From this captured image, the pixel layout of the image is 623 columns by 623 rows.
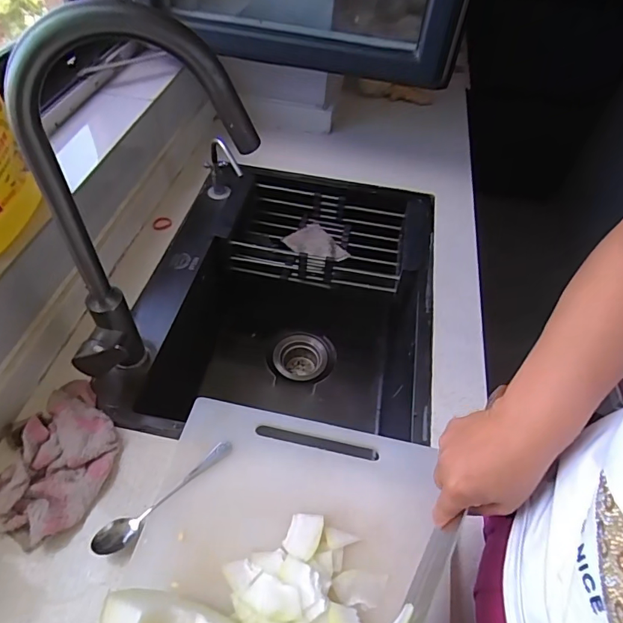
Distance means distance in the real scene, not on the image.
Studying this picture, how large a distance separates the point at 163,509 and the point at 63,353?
27.0cm

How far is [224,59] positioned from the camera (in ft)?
2.88

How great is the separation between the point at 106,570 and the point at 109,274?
0.44 metres

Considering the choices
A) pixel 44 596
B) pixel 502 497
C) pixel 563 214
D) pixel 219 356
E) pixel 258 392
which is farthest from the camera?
pixel 563 214

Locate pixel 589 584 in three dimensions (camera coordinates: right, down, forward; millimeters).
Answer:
(157, 155, 251)

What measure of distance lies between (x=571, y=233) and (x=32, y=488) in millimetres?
1921

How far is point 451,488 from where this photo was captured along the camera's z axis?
366mm

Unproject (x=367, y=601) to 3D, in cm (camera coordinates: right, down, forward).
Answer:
(5.5, 28.4, 43.1)

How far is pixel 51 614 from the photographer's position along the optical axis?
1.365ft

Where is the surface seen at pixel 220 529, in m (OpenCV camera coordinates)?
(-0.097, 0.232, 0.464)

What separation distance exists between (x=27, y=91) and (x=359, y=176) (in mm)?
921

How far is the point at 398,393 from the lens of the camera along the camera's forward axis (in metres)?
0.71

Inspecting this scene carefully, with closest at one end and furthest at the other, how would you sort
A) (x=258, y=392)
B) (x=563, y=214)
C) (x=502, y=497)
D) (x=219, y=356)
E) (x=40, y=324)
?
(x=502, y=497) → (x=40, y=324) → (x=258, y=392) → (x=219, y=356) → (x=563, y=214)

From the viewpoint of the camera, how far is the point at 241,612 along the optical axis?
411 mm

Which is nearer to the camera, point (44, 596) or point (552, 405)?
point (552, 405)

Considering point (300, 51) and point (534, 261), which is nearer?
point (300, 51)

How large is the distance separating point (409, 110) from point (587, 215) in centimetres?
103.3

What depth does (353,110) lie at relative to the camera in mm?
1150

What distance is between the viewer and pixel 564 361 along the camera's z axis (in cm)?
38.0

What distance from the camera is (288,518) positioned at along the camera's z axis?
1.566ft

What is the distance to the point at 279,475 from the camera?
1.675ft

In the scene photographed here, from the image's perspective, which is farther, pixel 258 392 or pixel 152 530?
pixel 258 392

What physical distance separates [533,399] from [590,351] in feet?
0.20
